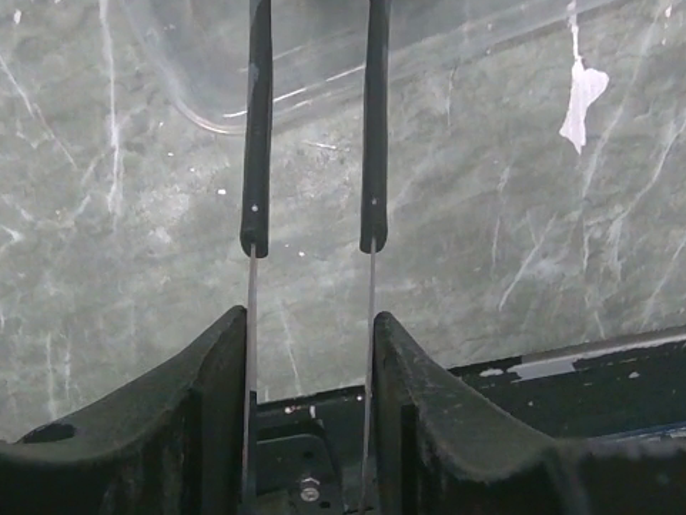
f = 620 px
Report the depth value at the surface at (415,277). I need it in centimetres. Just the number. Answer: 28.4
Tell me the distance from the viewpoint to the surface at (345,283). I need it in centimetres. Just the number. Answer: 28.4
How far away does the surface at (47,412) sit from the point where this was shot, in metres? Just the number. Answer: 0.317
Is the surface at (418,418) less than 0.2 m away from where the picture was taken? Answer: yes
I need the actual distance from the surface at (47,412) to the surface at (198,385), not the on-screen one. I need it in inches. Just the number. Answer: 10.5
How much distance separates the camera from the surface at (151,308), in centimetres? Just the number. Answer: 28.7
